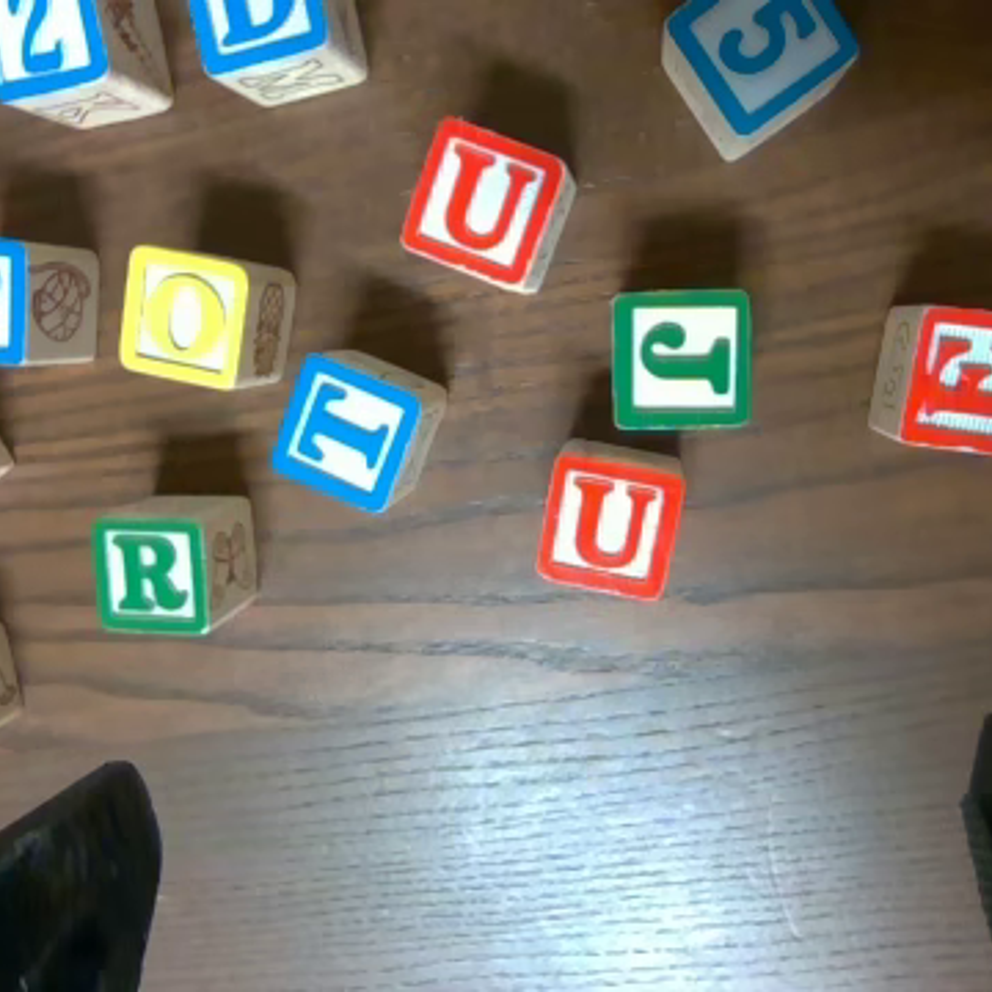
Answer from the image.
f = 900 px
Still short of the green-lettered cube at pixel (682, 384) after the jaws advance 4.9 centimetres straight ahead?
Yes.
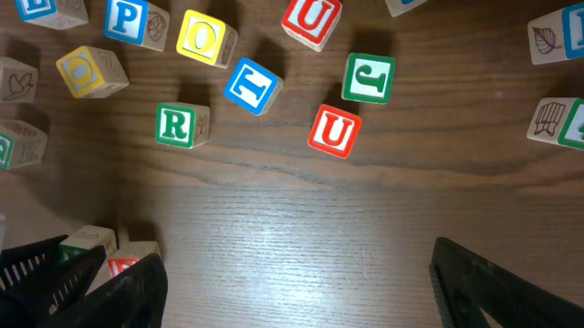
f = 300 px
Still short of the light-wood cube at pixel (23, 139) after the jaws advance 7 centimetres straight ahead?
Yes.
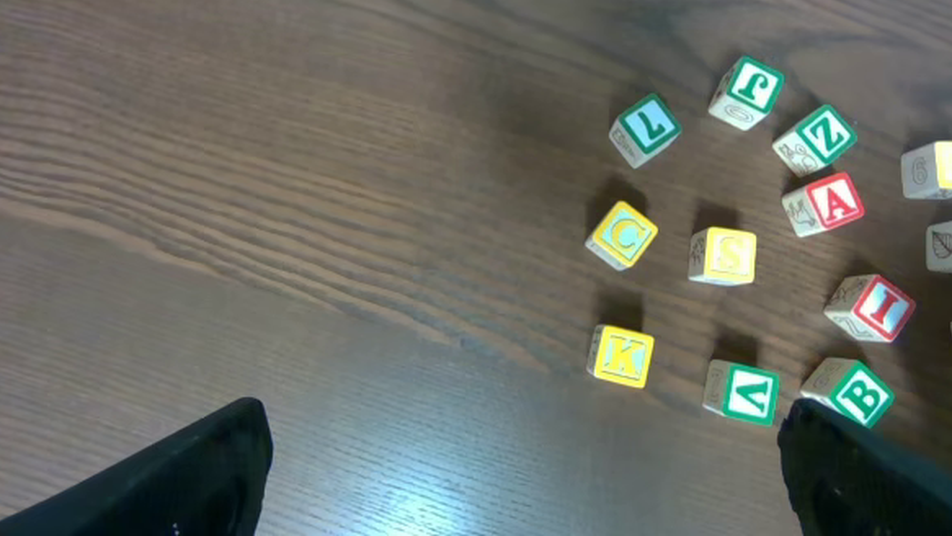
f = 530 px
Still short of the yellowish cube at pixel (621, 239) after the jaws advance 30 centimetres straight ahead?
No.
